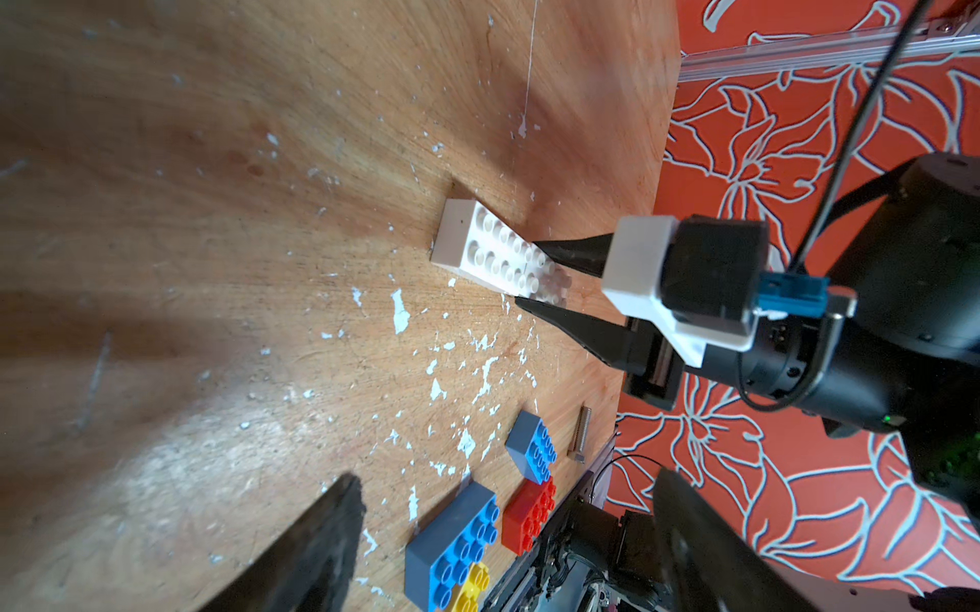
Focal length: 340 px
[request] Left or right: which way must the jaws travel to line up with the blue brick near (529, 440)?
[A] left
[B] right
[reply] [B]
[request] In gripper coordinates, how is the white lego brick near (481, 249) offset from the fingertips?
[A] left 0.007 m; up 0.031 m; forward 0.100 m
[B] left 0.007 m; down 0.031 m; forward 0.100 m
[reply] [A]
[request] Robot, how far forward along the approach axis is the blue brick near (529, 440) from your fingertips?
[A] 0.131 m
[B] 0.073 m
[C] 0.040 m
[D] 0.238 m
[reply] [A]
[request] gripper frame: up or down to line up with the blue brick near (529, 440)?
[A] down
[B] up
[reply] [A]
